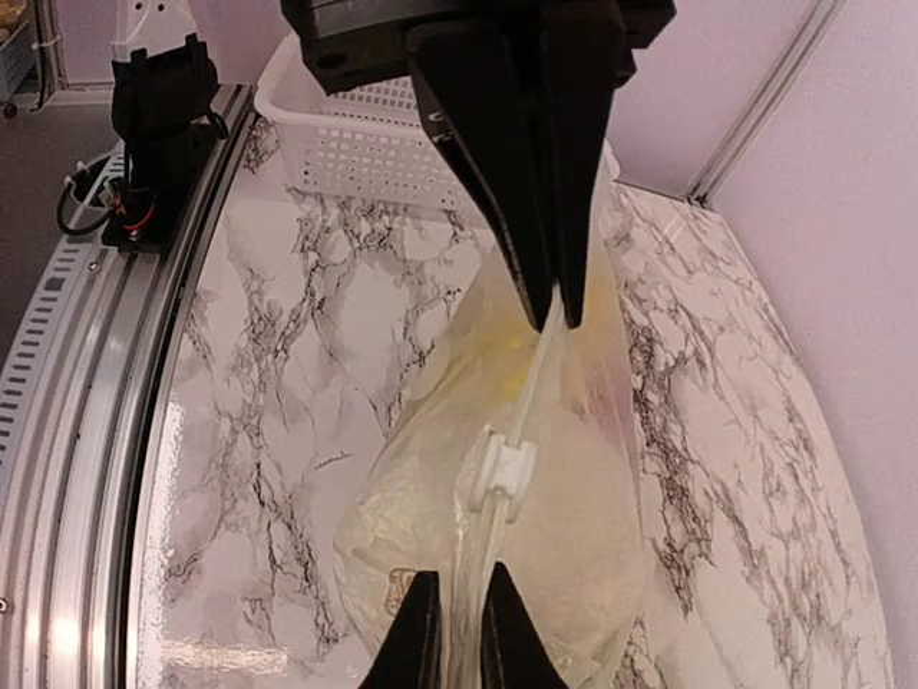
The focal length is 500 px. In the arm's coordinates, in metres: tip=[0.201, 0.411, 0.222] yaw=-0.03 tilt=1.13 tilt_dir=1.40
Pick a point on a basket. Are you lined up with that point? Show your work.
Basket: pixel (359, 142)
Going straight down, the gripper lands at: (352, 639)
Error right in the picture ≈ -0.042 m
Error up in the picture ≈ 0.358 m
Picture right, in the arm's axes = (cos(yaw), sin(yaw)) = (cos(-0.03), sin(-0.03)) = (1.000, -0.030)
Picture up, in the arm's axes = (-sin(yaw), cos(yaw)) = (0.030, 1.000)
Move = error right · picture right + error up · picture up = -0.042 · (1.000, -0.030) + 0.358 · (0.030, 1.000) = (-0.031, 0.359) m
Target = tip + move = (0.201, 0.411) + (-0.031, 0.359) = (0.170, 0.770) m
Distance to move = √((-0.031)² + 0.359²) = 0.360 m
Lined up (within 0.02 m)? 0.360 ≥ 0.02, so no
